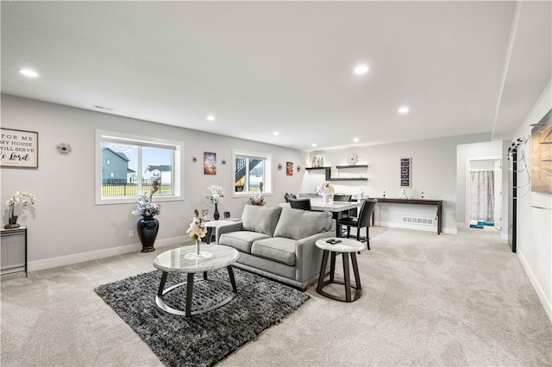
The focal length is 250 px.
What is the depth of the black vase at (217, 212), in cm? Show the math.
Endpoints: (216, 202), (216, 220)
Physical span ≈ 38.0 cm
Apparent span = 220 - 202 = 18 px
Distance = focal length * physical span / apparent span = 250 * 38.0 / 18 = 527.8 cm
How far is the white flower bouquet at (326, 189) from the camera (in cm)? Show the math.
Endpoints: (316, 188), (334, 188)
Physical span ≈ 40.0 cm
Apparent span = 334 - 316 = 18 px
Distance = focal length * physical span / apparent span = 250 * 40.0 / 18 = 555.6 cm
